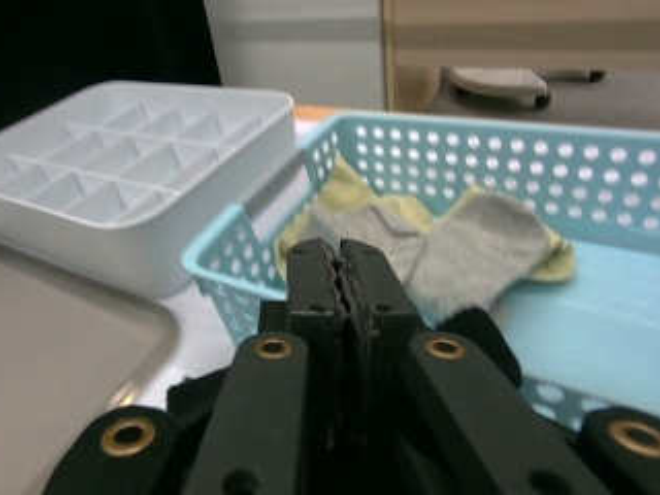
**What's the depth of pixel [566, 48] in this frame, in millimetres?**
1326 mm

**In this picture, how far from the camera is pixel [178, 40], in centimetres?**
154.8 cm

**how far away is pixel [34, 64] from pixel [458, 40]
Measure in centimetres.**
127.6 cm

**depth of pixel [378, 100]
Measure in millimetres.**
1621 mm

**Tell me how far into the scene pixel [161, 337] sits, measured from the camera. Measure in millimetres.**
310 mm

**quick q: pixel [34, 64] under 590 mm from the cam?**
no

